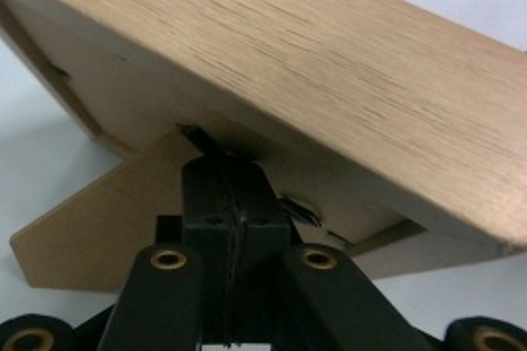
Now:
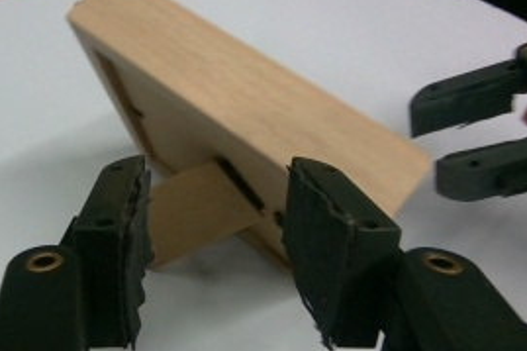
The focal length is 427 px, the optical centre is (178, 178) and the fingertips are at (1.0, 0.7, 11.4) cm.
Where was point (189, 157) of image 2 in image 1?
[146, 127]
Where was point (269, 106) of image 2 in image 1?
[271, 23]
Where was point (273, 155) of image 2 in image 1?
[286, 110]
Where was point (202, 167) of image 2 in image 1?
[165, 138]
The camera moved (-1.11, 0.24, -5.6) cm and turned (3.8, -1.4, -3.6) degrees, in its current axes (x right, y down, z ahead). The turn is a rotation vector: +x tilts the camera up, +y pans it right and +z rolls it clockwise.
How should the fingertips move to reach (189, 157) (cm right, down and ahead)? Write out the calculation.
Match in image 1: (146, 127)
Lens distortion: small
With the camera's turn undone = (146, 127) rotated by (-3.8, 1.4, 3.6) degrees = (159, 154)
Disparity in x = 159 - 189 = -30 px
Pixels from centre = 159 - 178 = -19 px
Depth = (focal length * move right - pixels from centre * move ahead) / disparity = (427 * (-1.11) - (-19) * (-5.6)) / (-30) = (-473.97 - 106.4) / (-30) = -580.37 / (-30) = 19.3 cm
Right of the camera = (x - centre x) * depth / focal length = (189 - 178) * 19.3 / 427 = 0.5 cm
Down from the camera = (y - centre y) * depth / focal length = (157 - 178) * 19.3 / 427 = -0.9 cm
From the fingertips = (right, down, depth) - fingertips = (0.5, -0.9, 19.3) - (1.0, 0.7, 11.4) = (-0.5, -1.6, 7.9) cm
Would the fingertips close on that exact spot? no
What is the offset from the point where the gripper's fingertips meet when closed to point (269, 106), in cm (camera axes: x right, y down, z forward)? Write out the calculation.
Match in image 1: (271, 23)
Lens distortion: small
With the camera's turn undone = (271, 23) rotated by (-3.8, 1.4, 3.6) degrees = (288, 60)
Disparity in y = 60 - 106 = -46 px
Pixels from centre = 60 - 178 = -118 px
Depth = (focal length * move down - pixels from centre * move ahead) / disparity = (427 * 0.24 - (-118) * (-5.6)) / (-46) = (102.48 - 660.8) / (-46) = -558.32 / (-46) = 12.1 cm
Right of the camera = (x - centre x) * depth / focal length = (269 - 178) * 12.1 / 427 = 2.6 cm
Down from the camera = (y - centre y) * depth / focal length = (106 - 178) * 12.1 / 427 = -2.0 cm
From the fingertips = (right, down, depth) - fingertips = (2.6, -2.0, 12.1) - (1.0, 0.7, 11.4) = (1.6, -2.7, 0.7) cm
Would the fingertips close on that exact spot? no
